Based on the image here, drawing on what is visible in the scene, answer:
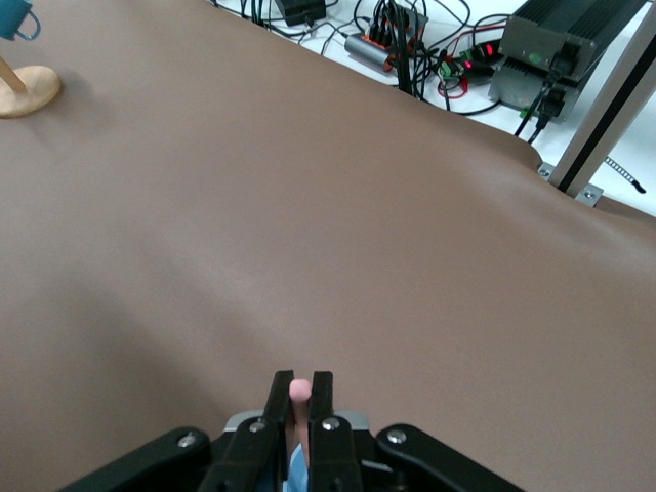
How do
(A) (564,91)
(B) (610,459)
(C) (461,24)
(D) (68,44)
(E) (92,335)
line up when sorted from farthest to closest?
(D) (68,44) → (C) (461,24) → (A) (564,91) → (E) (92,335) → (B) (610,459)

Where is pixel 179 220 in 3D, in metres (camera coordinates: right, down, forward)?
(-0.200, -0.036, 0.526)

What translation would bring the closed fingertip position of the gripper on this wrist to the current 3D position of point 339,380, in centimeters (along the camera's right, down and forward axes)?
(2.0, 7.5, 23.6)

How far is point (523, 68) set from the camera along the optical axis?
56.1 centimetres

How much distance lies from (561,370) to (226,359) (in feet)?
1.11

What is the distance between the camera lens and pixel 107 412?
0.40 meters

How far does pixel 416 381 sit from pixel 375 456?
303 millimetres

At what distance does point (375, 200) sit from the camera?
1.702ft

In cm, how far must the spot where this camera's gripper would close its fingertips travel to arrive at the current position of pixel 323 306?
28.1

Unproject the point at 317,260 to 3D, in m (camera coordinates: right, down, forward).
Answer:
(-0.016, 0.016, 0.476)

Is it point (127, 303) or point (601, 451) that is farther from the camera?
point (127, 303)

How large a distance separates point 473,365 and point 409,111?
38.8cm

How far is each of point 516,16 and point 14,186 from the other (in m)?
0.76

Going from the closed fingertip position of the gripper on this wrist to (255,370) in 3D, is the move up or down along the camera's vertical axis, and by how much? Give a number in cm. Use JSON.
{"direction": "down", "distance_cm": 6.8}

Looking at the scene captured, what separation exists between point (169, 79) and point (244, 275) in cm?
44.3

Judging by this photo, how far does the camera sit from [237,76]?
0.69 m

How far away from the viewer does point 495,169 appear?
0.52 m

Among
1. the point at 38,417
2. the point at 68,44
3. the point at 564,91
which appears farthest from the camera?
the point at 68,44

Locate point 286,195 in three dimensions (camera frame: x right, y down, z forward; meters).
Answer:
(-0.059, -0.071, 0.535)

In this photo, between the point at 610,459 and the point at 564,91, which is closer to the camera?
the point at 610,459

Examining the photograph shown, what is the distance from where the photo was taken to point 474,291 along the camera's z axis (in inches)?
17.30

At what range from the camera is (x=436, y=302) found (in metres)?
0.44

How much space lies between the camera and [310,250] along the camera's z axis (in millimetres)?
485

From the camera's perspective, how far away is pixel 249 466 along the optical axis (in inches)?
3.61

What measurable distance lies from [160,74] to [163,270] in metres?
0.42

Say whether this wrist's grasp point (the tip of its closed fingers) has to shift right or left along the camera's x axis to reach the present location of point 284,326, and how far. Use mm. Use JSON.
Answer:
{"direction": "left", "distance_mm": 40}

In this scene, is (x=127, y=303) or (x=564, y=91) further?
(x=564, y=91)
